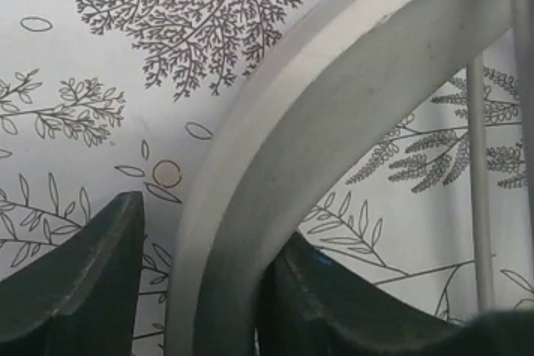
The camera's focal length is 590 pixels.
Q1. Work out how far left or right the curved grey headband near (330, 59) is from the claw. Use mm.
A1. 24 to the right

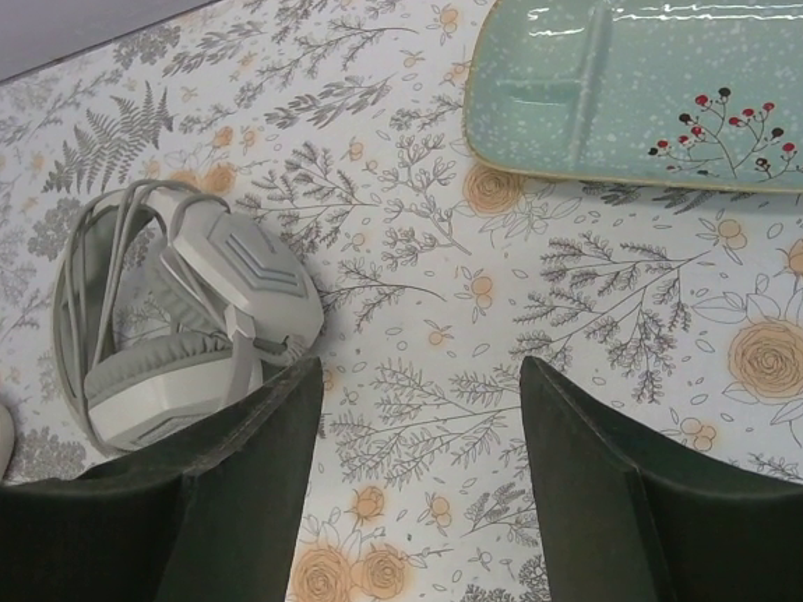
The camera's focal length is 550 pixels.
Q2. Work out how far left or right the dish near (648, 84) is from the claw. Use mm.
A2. 130 to the right

